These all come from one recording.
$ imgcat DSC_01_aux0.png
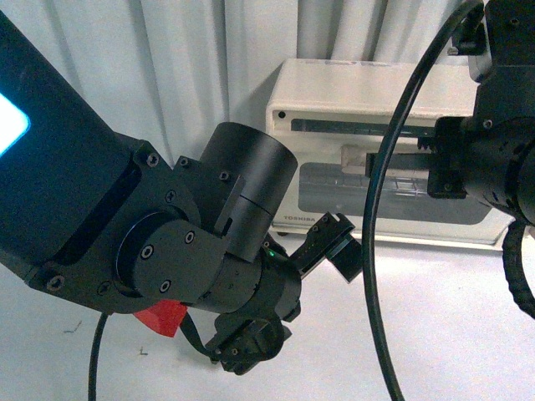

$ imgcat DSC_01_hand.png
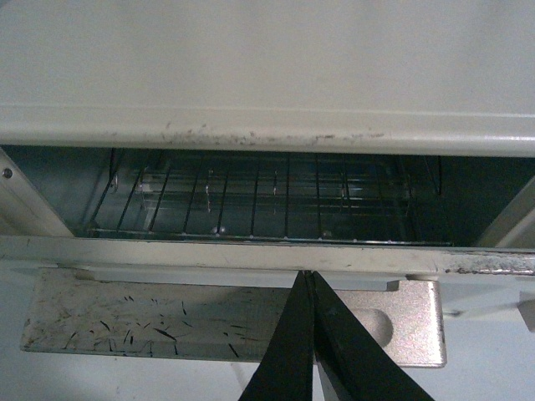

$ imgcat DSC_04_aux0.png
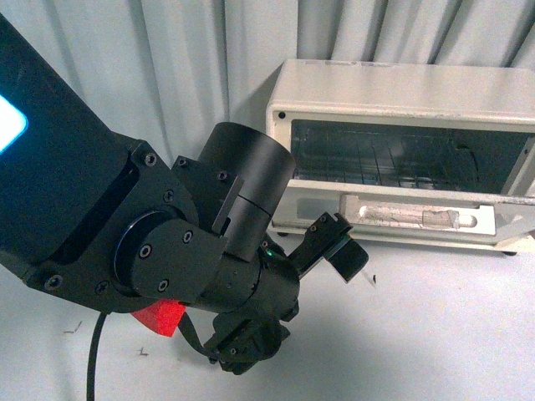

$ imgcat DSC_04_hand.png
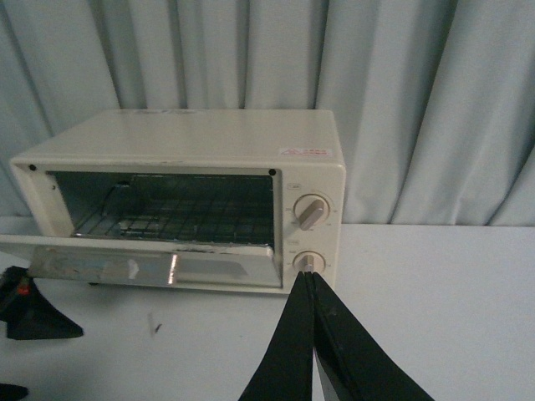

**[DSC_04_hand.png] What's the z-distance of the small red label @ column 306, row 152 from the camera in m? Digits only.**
0.349

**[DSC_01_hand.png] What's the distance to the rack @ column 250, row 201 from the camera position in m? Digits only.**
0.316

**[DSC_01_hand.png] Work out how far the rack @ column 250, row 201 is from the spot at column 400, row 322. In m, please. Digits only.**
0.228

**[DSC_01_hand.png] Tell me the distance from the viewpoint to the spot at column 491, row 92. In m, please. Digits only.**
0.128

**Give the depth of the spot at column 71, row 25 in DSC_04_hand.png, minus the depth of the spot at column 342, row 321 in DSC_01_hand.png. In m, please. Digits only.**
0.375

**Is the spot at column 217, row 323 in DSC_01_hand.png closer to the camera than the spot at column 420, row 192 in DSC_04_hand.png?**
Yes

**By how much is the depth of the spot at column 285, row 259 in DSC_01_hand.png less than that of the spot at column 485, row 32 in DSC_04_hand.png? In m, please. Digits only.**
0.302

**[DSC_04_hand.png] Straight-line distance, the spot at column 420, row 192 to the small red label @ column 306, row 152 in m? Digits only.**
0.293

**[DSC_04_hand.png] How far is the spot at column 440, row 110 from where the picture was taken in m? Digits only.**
0.462

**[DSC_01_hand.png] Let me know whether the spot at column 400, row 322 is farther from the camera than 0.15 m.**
No

